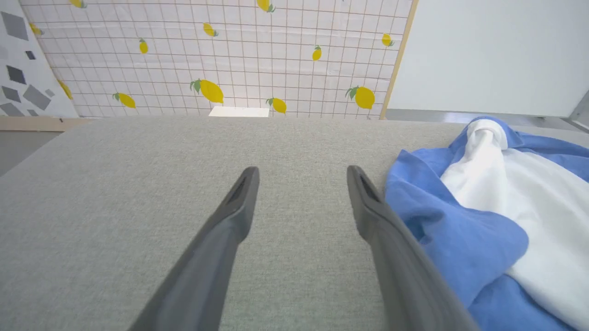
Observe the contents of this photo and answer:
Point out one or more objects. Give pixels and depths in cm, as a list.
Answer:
- lemon-patterned tiled panel [221,55]: 75.9 cm

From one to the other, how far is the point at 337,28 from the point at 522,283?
0.765 meters

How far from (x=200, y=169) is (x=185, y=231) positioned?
8.1 cm

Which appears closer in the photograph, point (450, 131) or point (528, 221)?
point (528, 221)

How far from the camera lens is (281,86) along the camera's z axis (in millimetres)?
831

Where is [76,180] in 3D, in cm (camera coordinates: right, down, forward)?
(-24.1, 2.7, 23.7)

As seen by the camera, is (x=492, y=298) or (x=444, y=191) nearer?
(x=492, y=298)

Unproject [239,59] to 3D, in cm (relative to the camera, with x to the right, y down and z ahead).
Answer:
(-19.1, -33.6, 76.8)

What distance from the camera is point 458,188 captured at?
216 mm

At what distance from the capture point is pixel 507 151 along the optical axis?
0.297m

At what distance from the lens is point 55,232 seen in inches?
7.28

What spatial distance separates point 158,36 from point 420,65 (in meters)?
1.026

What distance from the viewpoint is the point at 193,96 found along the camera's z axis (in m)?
0.845

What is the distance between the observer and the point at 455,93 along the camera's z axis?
1.051m

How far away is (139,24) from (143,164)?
68.5cm

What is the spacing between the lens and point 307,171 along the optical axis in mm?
257

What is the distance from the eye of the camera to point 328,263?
17.2 cm

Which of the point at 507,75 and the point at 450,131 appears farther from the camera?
the point at 507,75
